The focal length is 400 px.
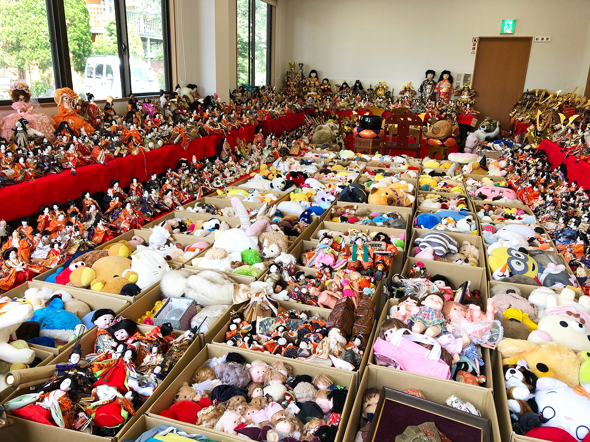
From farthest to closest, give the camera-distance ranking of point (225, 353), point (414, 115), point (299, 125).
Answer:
point (299, 125) → point (414, 115) → point (225, 353)

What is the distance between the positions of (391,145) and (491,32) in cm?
406

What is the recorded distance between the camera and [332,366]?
1775 mm

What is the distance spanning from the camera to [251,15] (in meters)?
7.64

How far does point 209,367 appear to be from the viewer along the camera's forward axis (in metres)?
1.78

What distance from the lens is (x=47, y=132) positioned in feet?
10.6

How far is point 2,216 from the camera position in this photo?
8.70ft

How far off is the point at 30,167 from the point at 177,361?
2.02 m

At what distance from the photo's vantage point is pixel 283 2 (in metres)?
9.04

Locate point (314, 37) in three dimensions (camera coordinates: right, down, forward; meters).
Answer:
(0.44, -4.23, 9.27)

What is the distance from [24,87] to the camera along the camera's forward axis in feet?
10.6

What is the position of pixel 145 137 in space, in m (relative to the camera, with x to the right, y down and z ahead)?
(-1.47, -0.82, 3.95)

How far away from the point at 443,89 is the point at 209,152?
18.6ft

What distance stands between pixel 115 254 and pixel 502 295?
7.55 ft

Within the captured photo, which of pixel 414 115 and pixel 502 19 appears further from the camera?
pixel 502 19

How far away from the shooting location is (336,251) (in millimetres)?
2730

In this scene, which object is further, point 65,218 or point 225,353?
point 65,218

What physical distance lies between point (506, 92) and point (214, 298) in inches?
337

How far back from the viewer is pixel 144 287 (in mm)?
2342

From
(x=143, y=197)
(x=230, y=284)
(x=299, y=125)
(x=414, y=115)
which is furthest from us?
(x=299, y=125)

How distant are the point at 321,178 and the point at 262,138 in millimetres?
1802

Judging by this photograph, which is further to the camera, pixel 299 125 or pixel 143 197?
pixel 299 125

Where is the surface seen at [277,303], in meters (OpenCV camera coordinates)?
(-0.10, 0.45, 2.16)
